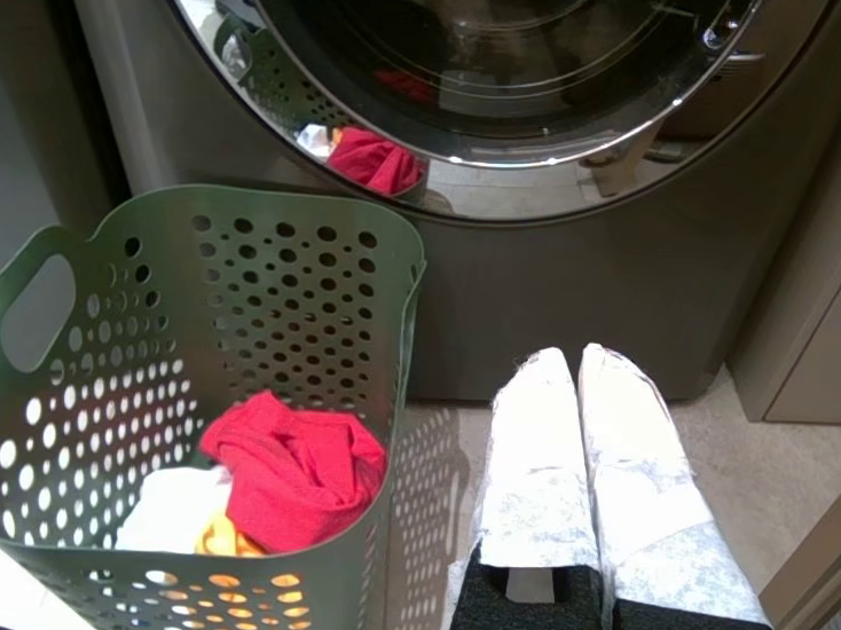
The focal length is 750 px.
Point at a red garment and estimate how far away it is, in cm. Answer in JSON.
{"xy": [370, 160], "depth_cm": 66.7}
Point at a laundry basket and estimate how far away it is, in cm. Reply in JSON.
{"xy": [243, 286], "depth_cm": 75.4}
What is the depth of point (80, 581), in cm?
47.9
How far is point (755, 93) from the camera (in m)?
0.649
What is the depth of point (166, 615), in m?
0.527
